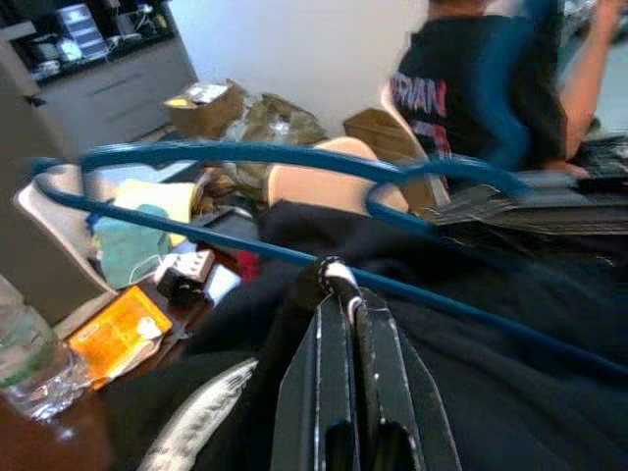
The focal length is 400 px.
In terms of distance to the camera, which is greater: the point at [340, 323] or the point at [329, 432]?

The point at [340, 323]

Tell me the distance between the point at [581, 80] and the point at [190, 254]. Round it.

84 cm

Estimate how far the point at [203, 257] lies from the point at [329, 432] in the physical scene. Round it.

61 cm

does the point at [305, 402] sit further than 9 cm away from the lens
(Y/N)

N

The point at [340, 323] is how far from the point at [442, 431]? Round it.

3 cm

Tell me which of the point at [442, 431] and the point at [190, 254] sits nearer to the lens.

The point at [442, 431]

The point at [203, 257] is how far from the camera? Round it.

64 cm

Find the depth of the point at [581, 80]. Round it.

81 cm

